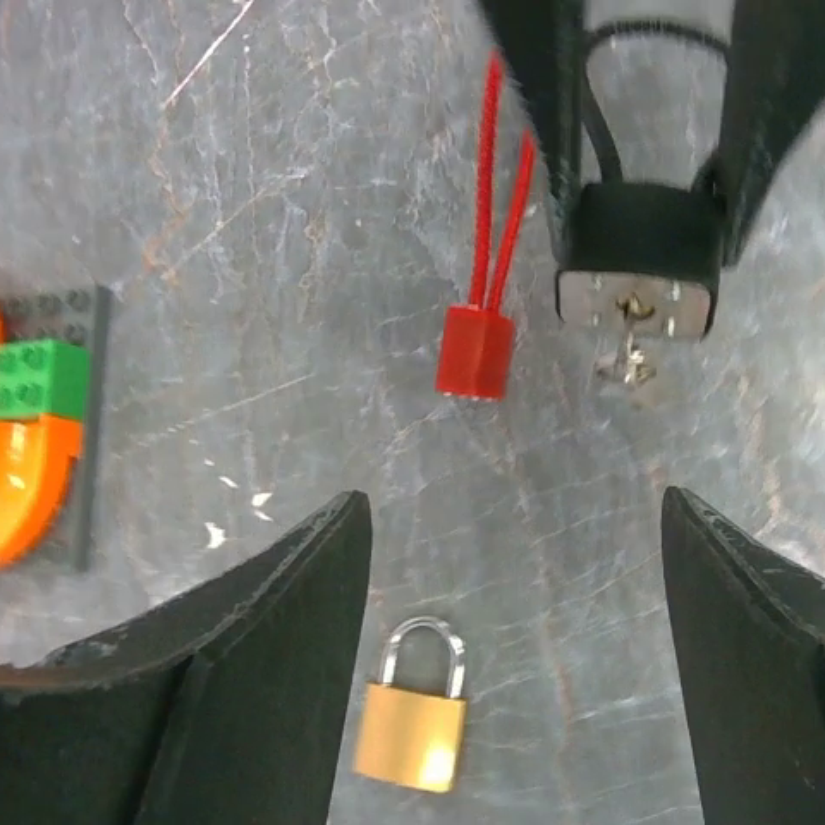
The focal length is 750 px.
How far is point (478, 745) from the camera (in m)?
0.263
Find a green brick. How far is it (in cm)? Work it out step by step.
Location: (38, 368)
Endpoints: (37, 341), (37, 415)
Apparent size = 415 − 341 = 74 px
Actual size ≈ 3.1 cm
Distance = focal length × actual size ÷ apparent size = 750 × 3.1 ÷ 74 = 31.4 cm
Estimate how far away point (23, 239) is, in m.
0.360
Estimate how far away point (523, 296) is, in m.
0.292
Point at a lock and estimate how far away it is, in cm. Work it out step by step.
Location: (408, 746)
Endpoints: (369, 692), (465, 711)
Apparent size = √((465 − 369)² + (711 − 692)²) = 98 px
Actual size ≈ 3.5 cm
Distance = focal length × actual size ÷ apparent size = 750 × 3.5 ÷ 98 = 26.8 cm
